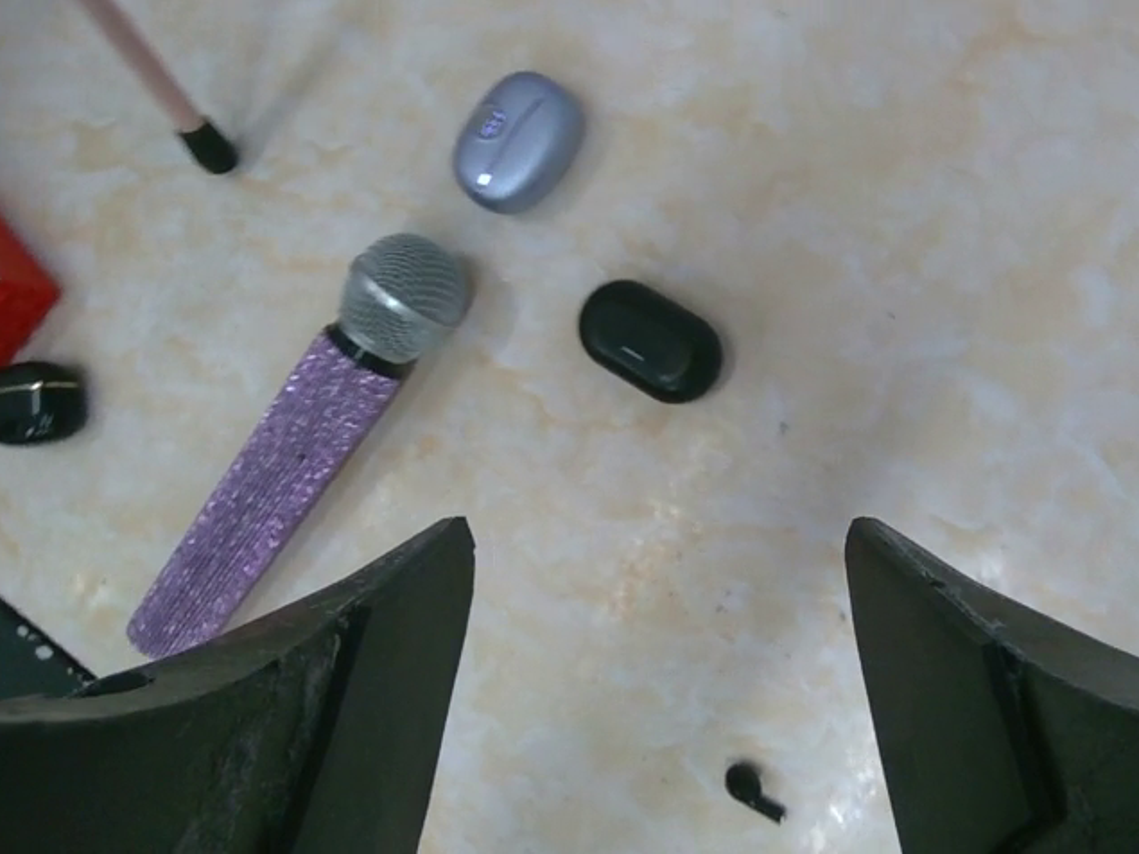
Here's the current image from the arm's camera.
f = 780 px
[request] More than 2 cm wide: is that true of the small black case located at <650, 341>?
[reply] yes
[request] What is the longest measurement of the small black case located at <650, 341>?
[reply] Roughly 64 mm at its longest.
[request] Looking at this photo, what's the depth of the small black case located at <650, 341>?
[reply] The camera is 322 mm from the small black case located at <650, 341>.
